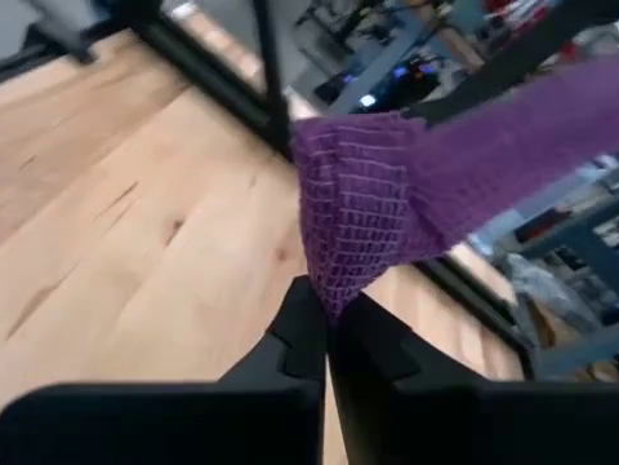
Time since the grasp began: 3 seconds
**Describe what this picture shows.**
A black gripper holds a purple cloth above a light wooden surface, with a blurry, cluttered room in the background.

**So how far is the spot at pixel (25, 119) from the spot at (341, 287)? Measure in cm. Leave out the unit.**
34.3

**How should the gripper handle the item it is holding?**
Keep a steady grip on the gathered part of the fabric and move slowly so it doesn't slip or snag.

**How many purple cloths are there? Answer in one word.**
One

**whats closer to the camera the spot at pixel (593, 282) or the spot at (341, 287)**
spot at (341, 287)

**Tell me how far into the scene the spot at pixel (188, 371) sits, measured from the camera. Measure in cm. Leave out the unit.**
29.4

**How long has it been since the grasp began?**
It has been 3 seconds since the grasp began.

